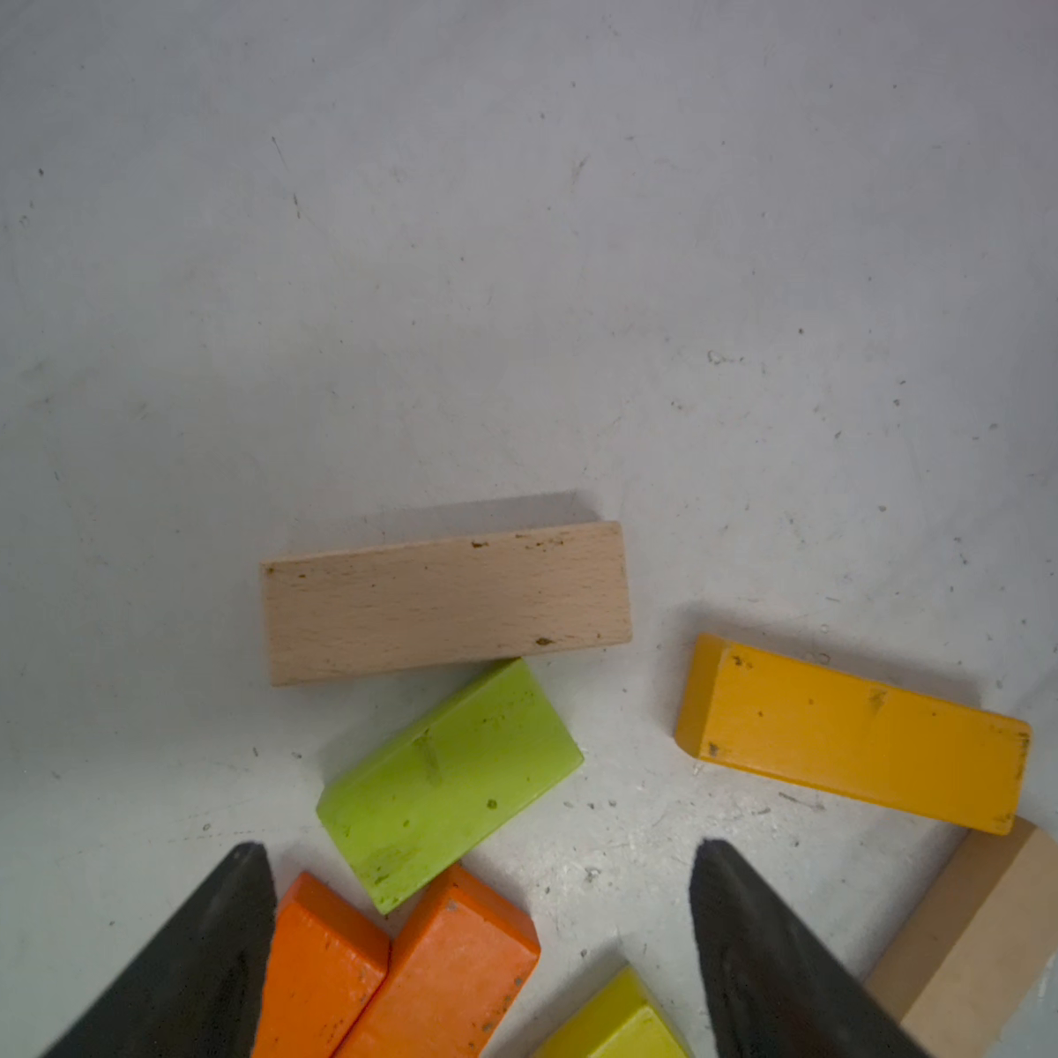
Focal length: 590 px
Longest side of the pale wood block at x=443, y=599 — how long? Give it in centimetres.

I'd put the pale wood block at x=443, y=599 at 8.8 centimetres.

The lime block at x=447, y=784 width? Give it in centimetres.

roughly 3.2 centimetres

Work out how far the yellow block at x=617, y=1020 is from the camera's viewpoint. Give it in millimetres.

I'd estimate 150 millimetres.

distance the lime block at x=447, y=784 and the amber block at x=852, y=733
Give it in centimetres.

~10.4 centimetres

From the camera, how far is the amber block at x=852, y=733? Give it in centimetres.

It's about 15.4 centimetres away.

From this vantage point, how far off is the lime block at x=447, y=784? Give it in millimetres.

About 145 millimetres from the camera.

